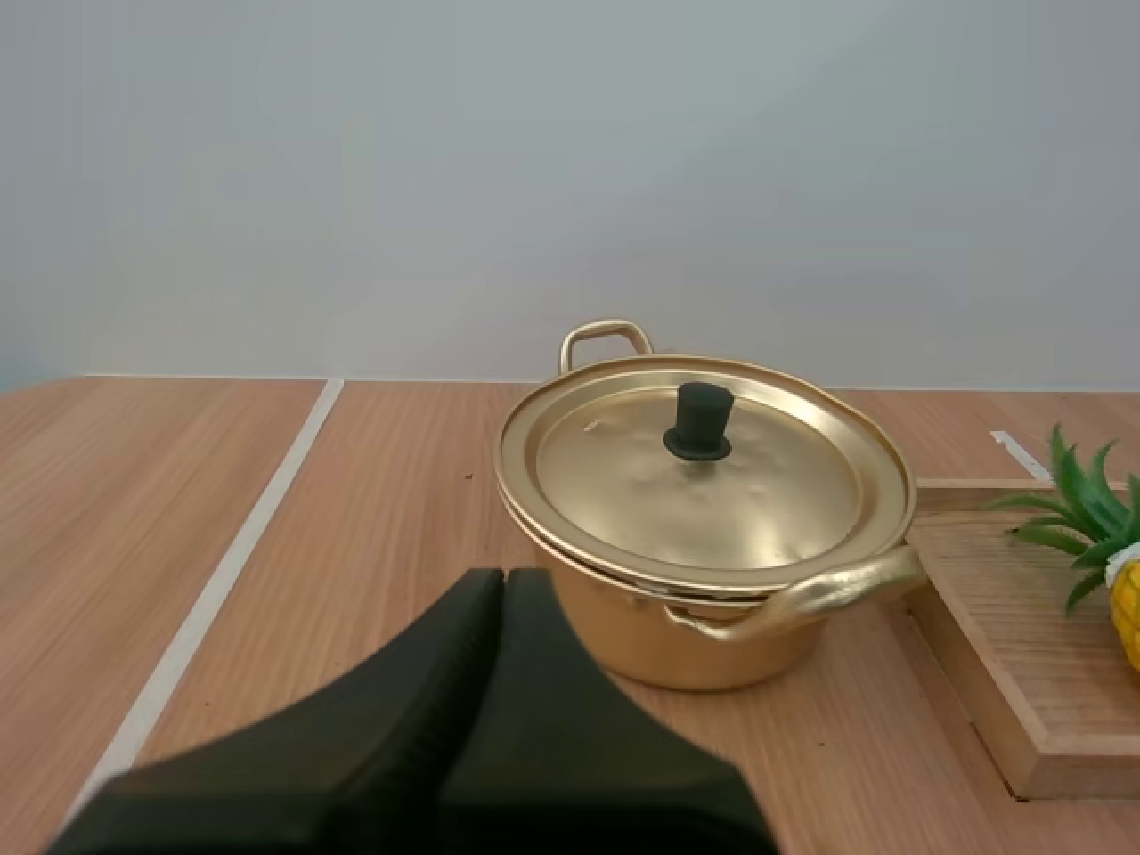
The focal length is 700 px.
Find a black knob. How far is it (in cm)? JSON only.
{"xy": [699, 421], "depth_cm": 27.5}
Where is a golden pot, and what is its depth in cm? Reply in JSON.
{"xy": [704, 517], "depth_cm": 25.5}
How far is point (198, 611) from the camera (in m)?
0.303
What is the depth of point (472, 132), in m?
0.413
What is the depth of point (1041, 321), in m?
0.483
